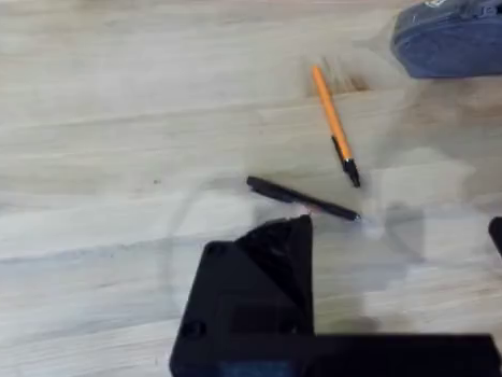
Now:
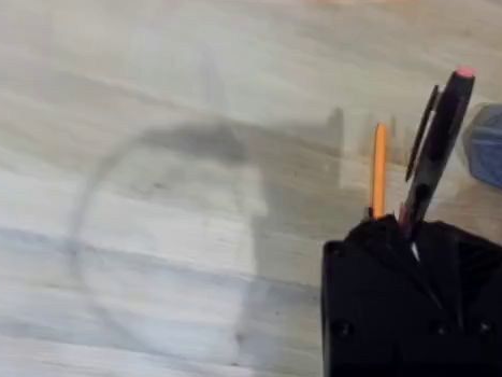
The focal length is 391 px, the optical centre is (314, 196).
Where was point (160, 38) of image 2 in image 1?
[116, 67]
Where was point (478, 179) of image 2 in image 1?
[417, 77]
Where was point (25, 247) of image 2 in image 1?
[75, 262]
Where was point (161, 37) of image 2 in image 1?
[116, 66]
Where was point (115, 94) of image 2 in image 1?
[99, 122]
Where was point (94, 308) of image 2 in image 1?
[142, 294]
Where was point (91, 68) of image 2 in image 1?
[75, 110]
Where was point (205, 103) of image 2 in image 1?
[168, 103]
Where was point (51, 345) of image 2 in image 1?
[120, 333]
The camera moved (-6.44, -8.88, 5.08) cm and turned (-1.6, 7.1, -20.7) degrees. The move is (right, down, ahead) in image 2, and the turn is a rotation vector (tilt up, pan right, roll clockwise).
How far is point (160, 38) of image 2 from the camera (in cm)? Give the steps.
Same point in image 1: (116, 67)
Lens distortion: small
Corrected for the turn = (116, 67) rotated by (1.6, -7.1, 20.7) degrees = (116, -30)
Parallax in y = -30 - 38 = -68 px
Pixels from centre = -30 - 196 = -226 px
Depth = (focal length × move down - pixels from centre × move ahead) / parallax = (391 × (-8.88) - (-226) × 5.08) / (-68) = (-3472.08 - (-1148.08)) / (-68) = -2324 / (-68) = 34.2 cm
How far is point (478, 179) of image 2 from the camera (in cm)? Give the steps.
Same point in image 1: (417, 77)
Lens distortion: small
Corrected for the turn = (417, 77) rotated by (1.6, -7.1, 20.7) degrees = (404, 104)
Parallax in y = 104 - 179 = -75 px
Pixels from centre = 104 - 196 = -92 px
Depth = (focal length × move down - pixels from centre × move ahead) / parallax = (391 × (-8.88) - (-92) × 5.08) / (-75) = (-3472.08 - (-467.36)) / (-75) = -3004.72 / (-75) = 40.1 cm
